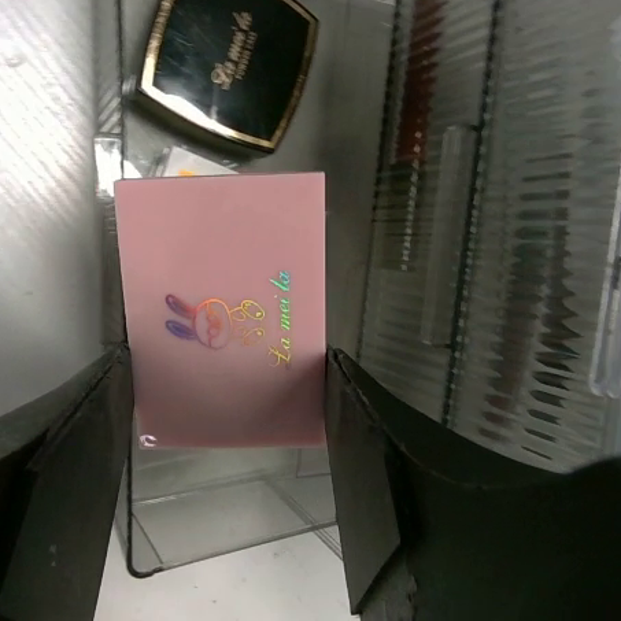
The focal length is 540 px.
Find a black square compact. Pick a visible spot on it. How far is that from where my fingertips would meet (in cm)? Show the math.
Where the fingertips would meet: at (229, 360), depth ~ 14.9 cm
Black square compact: at (232, 41), depth ~ 21.2 cm
Forward = object depth - fingertip depth = 21.2 - 14.9 = 6.3 cm
Right of the fingertips ~ -0.2 cm
Down from the fingertips ~ -11.9 cm
Distance = sqrt(forward**2 + right**2 + down**2) = sqrt(6.3**2 + (-0.2)**2 + (-11.9)**2) = 13.5 cm
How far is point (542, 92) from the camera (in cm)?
14.3
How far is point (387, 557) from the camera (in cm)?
7.8
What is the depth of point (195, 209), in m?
0.129
